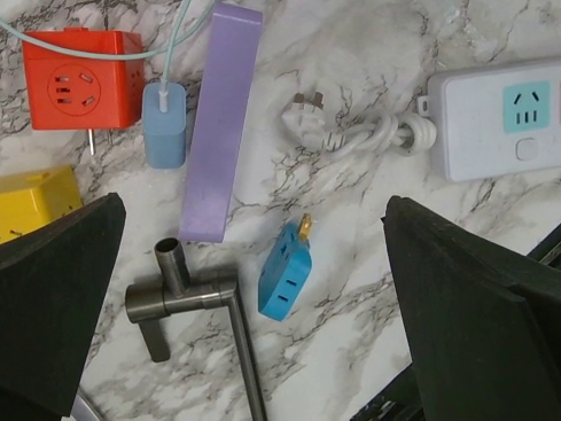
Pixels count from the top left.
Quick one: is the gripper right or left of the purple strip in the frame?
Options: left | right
right
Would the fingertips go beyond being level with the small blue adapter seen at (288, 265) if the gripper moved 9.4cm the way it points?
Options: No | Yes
Yes
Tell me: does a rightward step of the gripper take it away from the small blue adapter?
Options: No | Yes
No
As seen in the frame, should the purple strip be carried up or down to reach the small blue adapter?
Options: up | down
down
